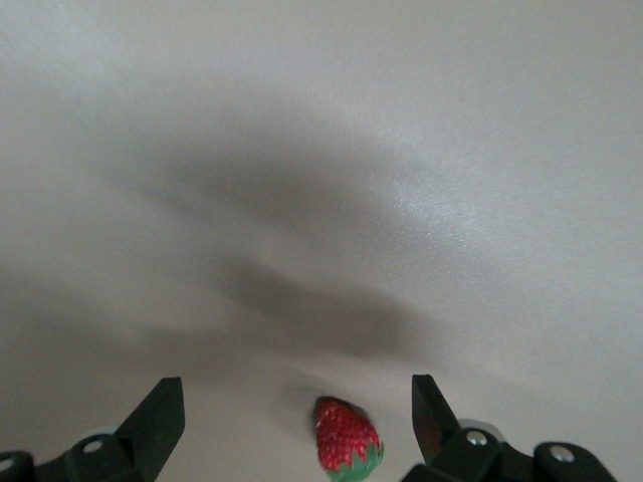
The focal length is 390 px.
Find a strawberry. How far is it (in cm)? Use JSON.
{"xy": [347, 440], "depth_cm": 17.1}
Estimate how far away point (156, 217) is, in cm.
18.4
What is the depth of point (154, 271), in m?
0.188
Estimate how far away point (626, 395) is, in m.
0.185
